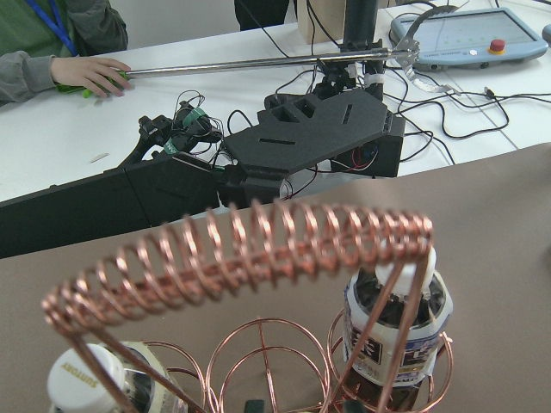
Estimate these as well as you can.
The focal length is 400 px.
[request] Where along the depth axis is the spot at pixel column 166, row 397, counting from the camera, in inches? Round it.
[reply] Close to 9 in.
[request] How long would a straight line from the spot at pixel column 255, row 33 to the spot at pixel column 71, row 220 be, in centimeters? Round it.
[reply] Best guess: 74 cm.
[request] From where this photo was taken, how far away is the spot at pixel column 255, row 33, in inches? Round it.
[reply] About 41 in from the camera.
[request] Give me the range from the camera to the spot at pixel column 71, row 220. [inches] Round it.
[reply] I'd estimate 21 in.
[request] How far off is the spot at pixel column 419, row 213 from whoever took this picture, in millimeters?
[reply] 502 mm.
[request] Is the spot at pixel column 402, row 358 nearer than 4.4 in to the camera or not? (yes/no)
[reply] No.
